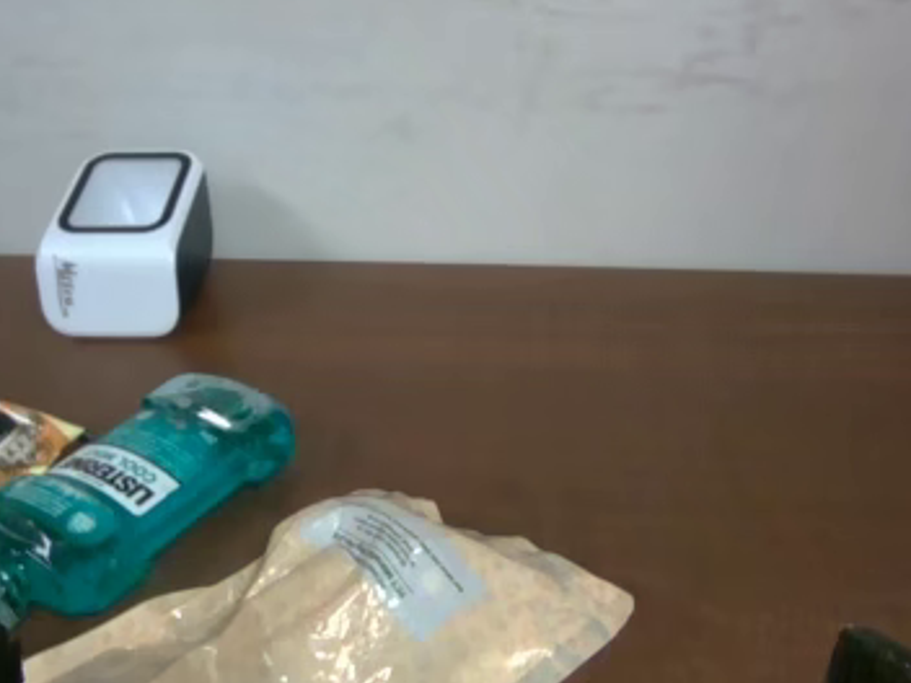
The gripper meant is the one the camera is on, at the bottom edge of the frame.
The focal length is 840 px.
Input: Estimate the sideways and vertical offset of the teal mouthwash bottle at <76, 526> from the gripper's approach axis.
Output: Left by 0.133 meters, down by 0.122 meters.
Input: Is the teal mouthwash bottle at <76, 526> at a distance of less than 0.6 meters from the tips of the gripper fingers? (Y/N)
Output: Y.
